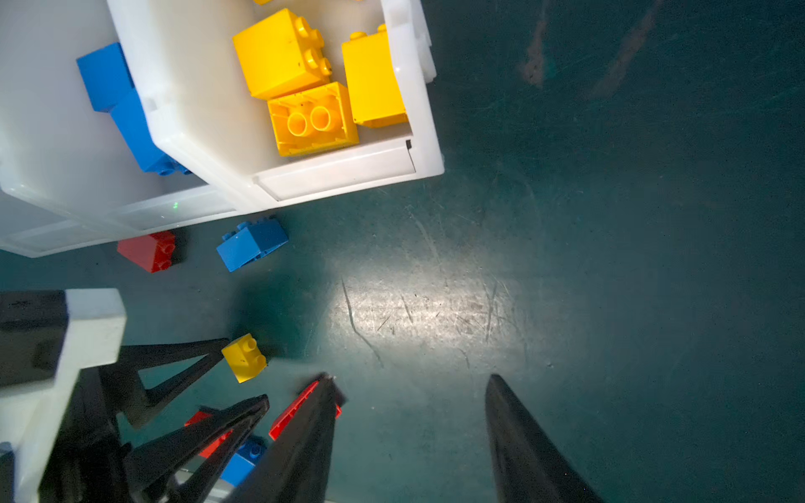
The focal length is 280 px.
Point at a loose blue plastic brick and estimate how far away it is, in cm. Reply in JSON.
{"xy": [253, 243], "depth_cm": 19.3}
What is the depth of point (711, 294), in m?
0.167
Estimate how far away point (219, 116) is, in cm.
14.9
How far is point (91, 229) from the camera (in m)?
0.204
